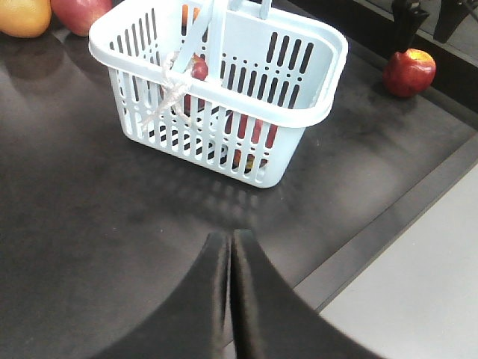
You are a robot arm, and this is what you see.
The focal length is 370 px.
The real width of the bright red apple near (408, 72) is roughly 7.2 cm.
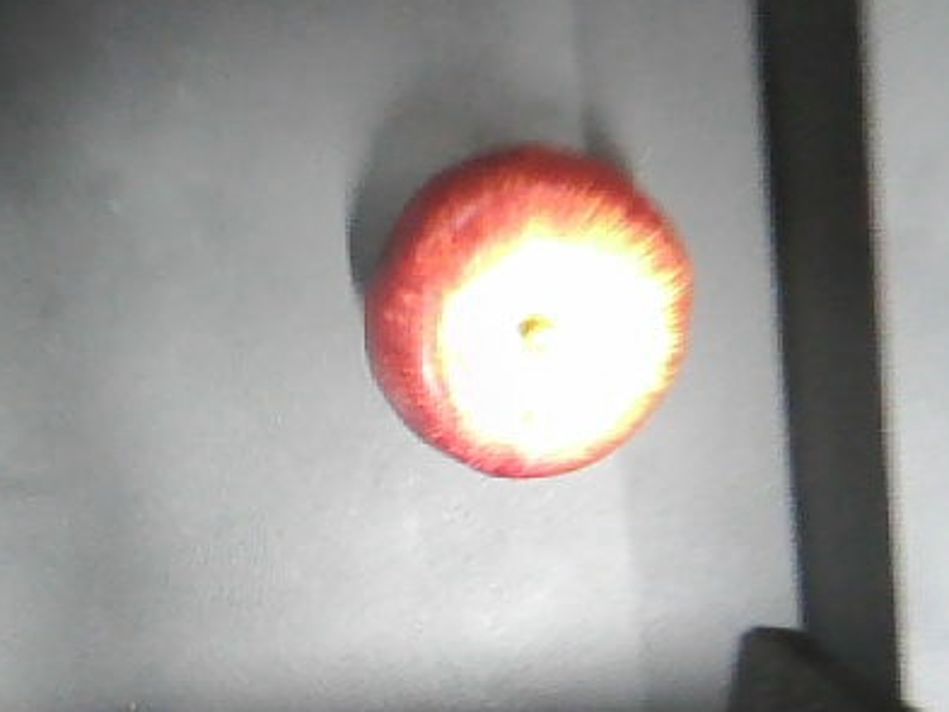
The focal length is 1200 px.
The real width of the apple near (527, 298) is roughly 7.0 cm.
